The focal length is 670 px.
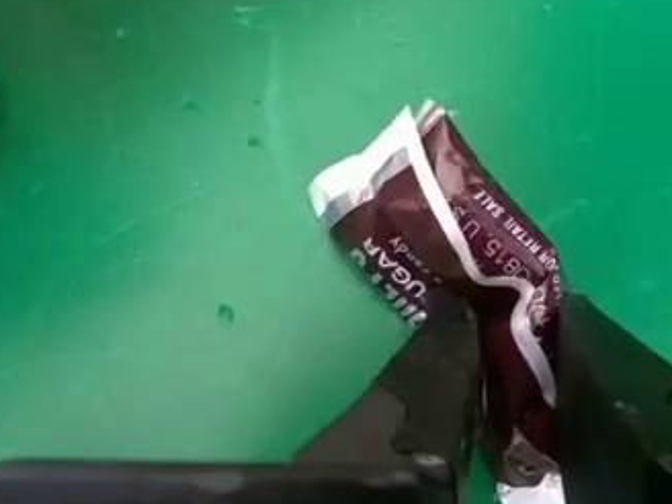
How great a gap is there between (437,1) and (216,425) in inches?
3.39

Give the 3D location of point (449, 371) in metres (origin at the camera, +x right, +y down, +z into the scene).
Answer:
(0.013, 0.014, 0.076)

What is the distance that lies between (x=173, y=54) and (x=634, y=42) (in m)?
0.088

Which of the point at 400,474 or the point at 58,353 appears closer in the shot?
the point at 400,474

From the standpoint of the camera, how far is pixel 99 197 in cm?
11.5

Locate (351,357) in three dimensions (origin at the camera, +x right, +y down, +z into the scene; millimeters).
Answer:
(3, 17, 108)

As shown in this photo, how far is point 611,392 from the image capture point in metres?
0.068

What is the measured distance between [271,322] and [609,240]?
0.060 meters

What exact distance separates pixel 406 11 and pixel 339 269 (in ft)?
0.172

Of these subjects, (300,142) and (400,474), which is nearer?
(400,474)

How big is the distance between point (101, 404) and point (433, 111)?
7.3 cm

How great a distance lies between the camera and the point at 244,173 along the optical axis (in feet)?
0.380

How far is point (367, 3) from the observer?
125mm

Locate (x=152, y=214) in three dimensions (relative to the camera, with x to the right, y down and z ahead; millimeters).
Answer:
(-30, -6, 114)

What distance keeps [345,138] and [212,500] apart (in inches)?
3.44

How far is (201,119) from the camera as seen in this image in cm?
11.8

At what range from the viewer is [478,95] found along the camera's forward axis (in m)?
0.120

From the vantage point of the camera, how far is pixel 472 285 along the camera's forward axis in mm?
102

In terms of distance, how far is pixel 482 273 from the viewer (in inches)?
4.00

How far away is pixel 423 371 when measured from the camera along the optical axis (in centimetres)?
7.6

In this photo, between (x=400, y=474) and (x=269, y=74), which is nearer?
(x=400, y=474)
